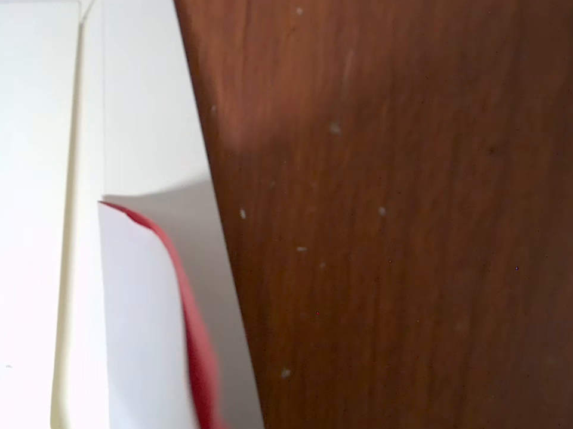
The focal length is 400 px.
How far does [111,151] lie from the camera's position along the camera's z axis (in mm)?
87

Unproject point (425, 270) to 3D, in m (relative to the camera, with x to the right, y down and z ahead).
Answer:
(0.024, 0.010, 0.085)

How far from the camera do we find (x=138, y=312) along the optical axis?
89mm

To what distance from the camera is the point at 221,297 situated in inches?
3.52

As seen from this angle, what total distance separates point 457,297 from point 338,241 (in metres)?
0.02

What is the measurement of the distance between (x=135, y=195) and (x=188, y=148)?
16mm

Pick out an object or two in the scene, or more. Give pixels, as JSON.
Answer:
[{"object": "letter", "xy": [145, 337]}]

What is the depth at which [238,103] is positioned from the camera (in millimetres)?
83

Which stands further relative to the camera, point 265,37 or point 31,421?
point 31,421

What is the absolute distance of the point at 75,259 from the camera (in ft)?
0.31

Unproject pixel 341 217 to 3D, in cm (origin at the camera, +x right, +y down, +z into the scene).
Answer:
(0.9, 0.1, 8.5)

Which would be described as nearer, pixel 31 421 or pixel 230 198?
pixel 230 198

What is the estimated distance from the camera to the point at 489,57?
0.253 ft

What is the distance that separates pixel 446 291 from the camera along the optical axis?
0.09 m

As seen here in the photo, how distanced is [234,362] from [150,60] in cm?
6.5

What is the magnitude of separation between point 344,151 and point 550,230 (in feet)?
0.11

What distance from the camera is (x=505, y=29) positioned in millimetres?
76
